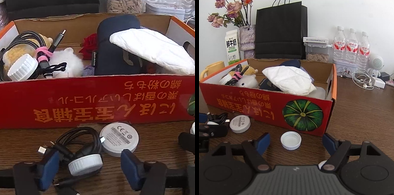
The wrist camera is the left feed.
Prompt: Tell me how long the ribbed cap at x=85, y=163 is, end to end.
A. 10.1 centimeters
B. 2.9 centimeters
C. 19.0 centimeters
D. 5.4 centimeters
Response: B

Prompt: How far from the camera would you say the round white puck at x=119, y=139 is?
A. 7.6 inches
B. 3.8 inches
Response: A

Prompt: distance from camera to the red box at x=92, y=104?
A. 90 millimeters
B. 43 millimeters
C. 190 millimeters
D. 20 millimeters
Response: C

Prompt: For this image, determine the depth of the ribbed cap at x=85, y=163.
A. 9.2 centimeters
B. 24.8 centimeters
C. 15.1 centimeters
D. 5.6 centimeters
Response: C

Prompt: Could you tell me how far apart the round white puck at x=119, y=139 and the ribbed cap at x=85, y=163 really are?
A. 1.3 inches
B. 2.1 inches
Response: B

